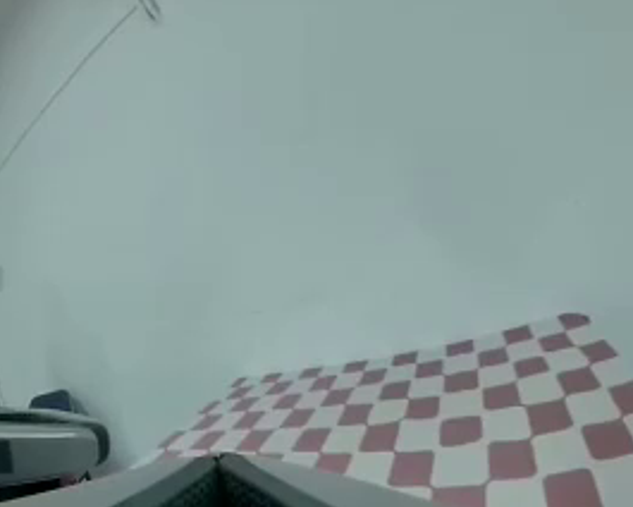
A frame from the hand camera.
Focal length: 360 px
How far is pixel (414, 374) to pixel (490, 438)? I need it in centimeters. Return JSON. Answer: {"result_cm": 29.9}
What's the distance to pixel (187, 388) from the camera position? I need it in centimeters. Return JSON. Answer: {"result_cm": 115.4}
Say which is nearer to the lens: pixel (407, 46) or pixel (490, 438). Return JSON. Answer: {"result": "pixel (490, 438)"}
Pixel (273, 223) or pixel (414, 374): which one is nearer the camera? Return JSON. Answer: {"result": "pixel (414, 374)"}
